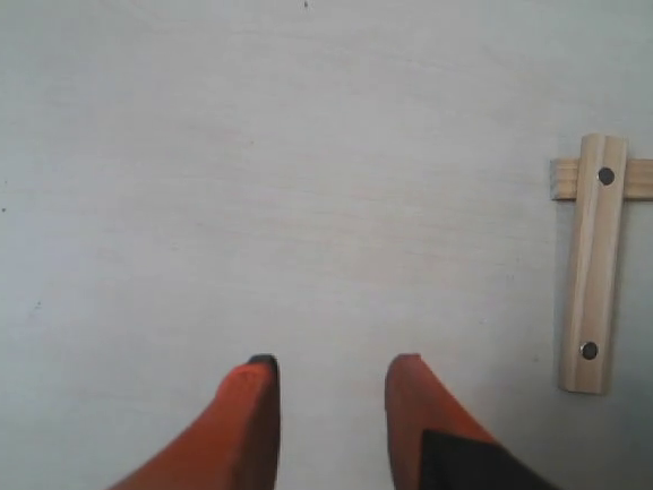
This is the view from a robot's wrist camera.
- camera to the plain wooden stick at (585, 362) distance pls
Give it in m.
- 0.235 m.
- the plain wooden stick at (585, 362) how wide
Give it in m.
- 0.019 m.
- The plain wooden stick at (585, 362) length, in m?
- 0.110 m.
